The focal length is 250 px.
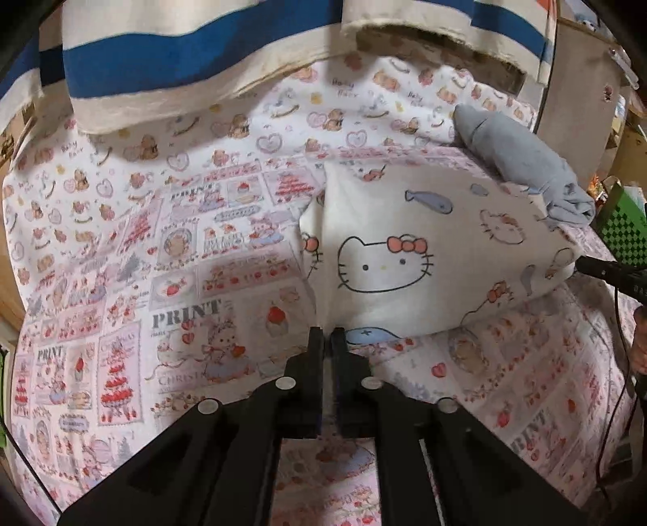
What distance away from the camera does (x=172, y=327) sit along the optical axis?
13.7 centimetres

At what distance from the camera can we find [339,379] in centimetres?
8.2

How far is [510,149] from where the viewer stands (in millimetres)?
257

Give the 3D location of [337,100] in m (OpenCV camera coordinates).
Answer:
(0.020, -0.224, 0.274)

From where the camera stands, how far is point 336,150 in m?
0.311

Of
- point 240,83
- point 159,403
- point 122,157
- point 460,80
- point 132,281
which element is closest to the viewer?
point 159,403

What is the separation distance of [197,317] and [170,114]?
0.194 meters

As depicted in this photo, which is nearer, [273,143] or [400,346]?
[400,346]

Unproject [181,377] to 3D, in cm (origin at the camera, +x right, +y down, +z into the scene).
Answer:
(-8.1, 6.2, 11.7)

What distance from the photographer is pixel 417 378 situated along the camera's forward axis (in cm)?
12.3

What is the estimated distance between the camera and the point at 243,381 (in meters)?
0.120

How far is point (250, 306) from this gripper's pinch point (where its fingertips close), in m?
0.051

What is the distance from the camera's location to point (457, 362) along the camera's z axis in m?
0.128

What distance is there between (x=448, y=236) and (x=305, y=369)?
0.347ft

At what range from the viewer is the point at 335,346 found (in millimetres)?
103

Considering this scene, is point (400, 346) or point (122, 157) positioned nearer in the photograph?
point (400, 346)

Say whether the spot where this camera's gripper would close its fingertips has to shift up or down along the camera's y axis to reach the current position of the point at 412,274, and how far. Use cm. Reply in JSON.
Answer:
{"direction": "up", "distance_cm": 3.3}

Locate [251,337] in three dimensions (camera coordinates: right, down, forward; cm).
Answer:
(-4.1, 3.9, 13.8)

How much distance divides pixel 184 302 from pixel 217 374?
2.30 inches

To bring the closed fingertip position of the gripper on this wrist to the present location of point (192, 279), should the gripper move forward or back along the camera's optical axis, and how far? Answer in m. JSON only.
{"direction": "forward", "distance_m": 0.033}

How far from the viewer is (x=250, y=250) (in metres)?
0.183

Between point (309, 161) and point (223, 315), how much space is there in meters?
0.218

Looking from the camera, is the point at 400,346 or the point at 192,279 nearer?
the point at 400,346

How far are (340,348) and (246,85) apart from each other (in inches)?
10.47

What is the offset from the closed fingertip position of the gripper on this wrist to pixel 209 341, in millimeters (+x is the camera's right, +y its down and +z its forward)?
(-67, 8, 3)

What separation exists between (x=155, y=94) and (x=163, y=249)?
0.144 meters

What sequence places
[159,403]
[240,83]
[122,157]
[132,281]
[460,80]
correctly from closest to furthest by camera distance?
1. [159,403]
2. [132,281]
3. [240,83]
4. [122,157]
5. [460,80]
